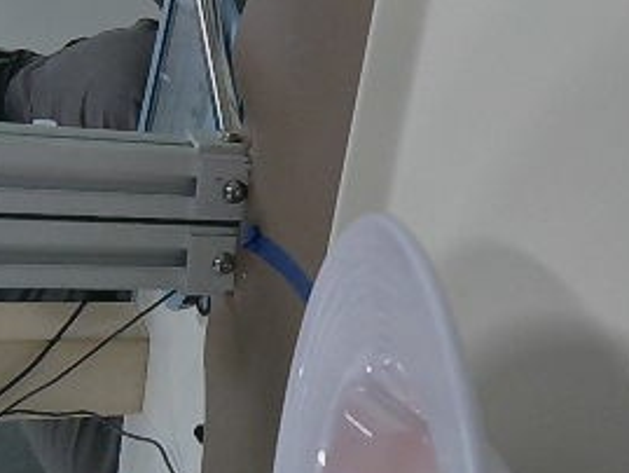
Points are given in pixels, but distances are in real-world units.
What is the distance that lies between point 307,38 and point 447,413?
0.243 meters

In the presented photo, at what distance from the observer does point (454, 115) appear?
0.292 m

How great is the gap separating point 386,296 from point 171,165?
233 millimetres

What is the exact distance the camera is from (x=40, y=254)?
1.475 ft

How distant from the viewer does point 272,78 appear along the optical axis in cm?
44.4

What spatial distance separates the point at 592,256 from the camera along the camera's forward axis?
0.753 ft

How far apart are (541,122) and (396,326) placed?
0.060 metres

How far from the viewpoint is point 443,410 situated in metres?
0.196

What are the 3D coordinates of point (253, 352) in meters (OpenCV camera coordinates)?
(-0.025, 0.048, 0.452)

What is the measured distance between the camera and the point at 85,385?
1.145 m

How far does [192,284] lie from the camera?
1.556 ft

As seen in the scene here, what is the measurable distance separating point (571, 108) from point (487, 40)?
4.5cm

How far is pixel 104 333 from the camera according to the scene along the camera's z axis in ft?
3.728

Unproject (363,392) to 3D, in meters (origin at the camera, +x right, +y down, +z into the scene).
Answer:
(0.012, 0.037, 0.259)

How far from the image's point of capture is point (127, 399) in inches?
45.73

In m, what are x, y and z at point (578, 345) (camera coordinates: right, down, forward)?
(0.058, 0.024, 0.233)

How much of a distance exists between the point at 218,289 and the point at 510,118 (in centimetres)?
23.9
